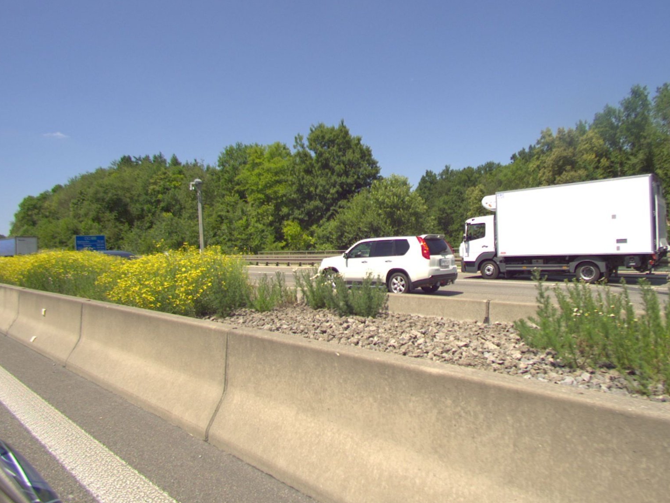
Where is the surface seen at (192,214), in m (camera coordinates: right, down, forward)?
(-21.63, -5.58, 68.09)

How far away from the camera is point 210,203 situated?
230 feet

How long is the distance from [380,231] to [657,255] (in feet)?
58.3

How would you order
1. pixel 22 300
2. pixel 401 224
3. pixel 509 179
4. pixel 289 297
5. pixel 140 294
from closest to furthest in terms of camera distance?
pixel 140 294, pixel 289 297, pixel 22 300, pixel 401 224, pixel 509 179

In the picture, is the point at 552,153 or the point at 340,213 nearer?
the point at 340,213

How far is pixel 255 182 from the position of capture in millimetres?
52789

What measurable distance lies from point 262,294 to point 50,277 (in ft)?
18.2

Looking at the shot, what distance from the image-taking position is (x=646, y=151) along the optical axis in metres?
47.4

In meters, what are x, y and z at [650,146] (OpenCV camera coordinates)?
(35.63, -11.49, 47.09)

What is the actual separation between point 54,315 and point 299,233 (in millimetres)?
30427

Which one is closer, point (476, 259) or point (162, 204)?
point (476, 259)

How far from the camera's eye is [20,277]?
9.50 meters

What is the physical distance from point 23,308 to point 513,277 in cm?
1008

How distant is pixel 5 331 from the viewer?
27.4 ft

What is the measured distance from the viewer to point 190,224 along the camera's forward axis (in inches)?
2715

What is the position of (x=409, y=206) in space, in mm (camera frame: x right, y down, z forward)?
(5115, -2963, 29487)

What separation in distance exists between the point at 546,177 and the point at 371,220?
1399 inches

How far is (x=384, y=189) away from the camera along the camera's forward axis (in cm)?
3115

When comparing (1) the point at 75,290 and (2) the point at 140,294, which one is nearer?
(2) the point at 140,294

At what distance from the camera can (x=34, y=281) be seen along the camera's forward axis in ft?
29.1

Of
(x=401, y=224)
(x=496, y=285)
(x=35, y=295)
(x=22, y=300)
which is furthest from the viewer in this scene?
(x=401, y=224)

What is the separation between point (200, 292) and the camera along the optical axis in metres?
5.44

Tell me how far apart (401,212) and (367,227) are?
2.48 meters
